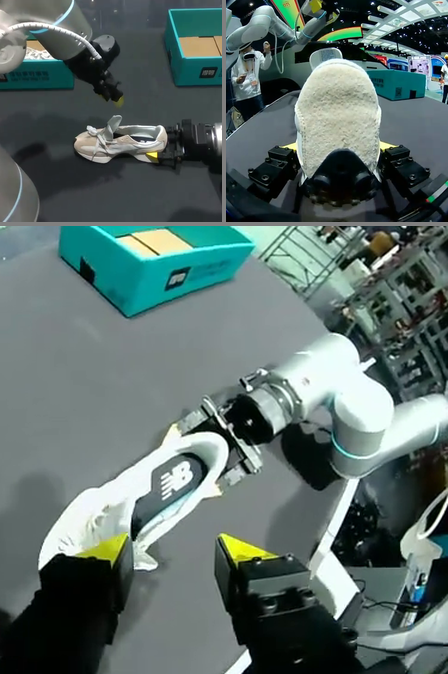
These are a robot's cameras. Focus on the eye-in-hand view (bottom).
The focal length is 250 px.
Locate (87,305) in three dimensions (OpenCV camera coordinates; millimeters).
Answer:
(-252, -282, 378)

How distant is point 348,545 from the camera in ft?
5.334

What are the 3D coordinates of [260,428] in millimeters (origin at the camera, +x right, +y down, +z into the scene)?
(47, -27, 320)

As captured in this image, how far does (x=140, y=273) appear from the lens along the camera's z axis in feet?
1.039

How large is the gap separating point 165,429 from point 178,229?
2.116 feet

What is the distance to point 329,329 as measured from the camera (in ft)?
7.818

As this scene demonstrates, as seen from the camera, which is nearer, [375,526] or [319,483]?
[319,483]

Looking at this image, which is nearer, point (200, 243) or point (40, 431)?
point (40, 431)

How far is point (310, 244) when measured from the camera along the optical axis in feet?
9.671

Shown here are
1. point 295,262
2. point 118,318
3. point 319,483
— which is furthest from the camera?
point 295,262

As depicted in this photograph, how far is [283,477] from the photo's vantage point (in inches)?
19.33

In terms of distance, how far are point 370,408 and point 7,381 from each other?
57.2 cm

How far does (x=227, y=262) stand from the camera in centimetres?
47.9

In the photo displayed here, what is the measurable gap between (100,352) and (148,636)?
47.2cm

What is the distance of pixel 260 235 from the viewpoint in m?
2.569

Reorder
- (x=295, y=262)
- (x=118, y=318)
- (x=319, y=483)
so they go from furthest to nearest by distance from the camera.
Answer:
(x=295, y=262) → (x=319, y=483) → (x=118, y=318)

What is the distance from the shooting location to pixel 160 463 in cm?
32.7

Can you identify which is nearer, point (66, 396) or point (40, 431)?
point (40, 431)

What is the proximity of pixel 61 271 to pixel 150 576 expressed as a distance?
2.071ft

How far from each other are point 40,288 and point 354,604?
1.440 meters

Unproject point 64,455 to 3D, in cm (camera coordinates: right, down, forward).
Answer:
(-22.5, 0.9, 30.8)

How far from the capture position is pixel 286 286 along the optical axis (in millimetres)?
746

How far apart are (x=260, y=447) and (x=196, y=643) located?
14.66 inches
